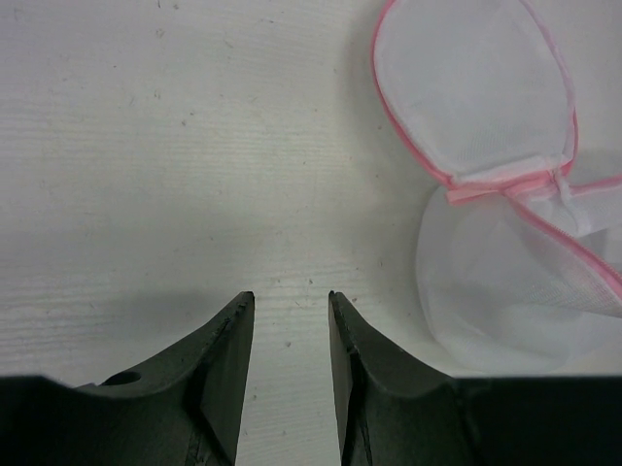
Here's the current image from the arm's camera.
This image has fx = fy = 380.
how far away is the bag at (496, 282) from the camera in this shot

It's 16.4cm away.

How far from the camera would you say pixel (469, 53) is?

I'd estimate 26.1cm.

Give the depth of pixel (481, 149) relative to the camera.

Around 22.5cm.

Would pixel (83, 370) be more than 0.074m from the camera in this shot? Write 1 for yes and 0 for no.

1

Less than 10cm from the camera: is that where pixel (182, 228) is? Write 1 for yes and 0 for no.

0

